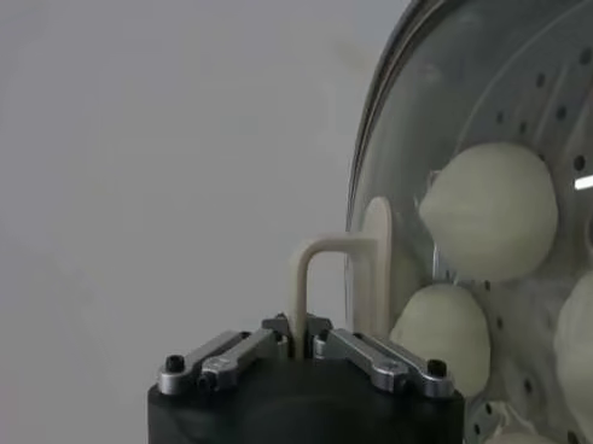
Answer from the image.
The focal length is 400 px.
depth of the spot at pixel (512, 139)
Answer:
232 mm
depth of the spot at pixel (32, 71)
Answer:
482 mm
depth of the spot at pixel (27, 211)
Answer:
467 mm
depth of the spot at pixel (323, 74)
Answer:
534 mm
depth of the spot at pixel (546, 424)
Answer:
217 mm
depth of the spot at pixel (213, 326)
Answer:
482 mm
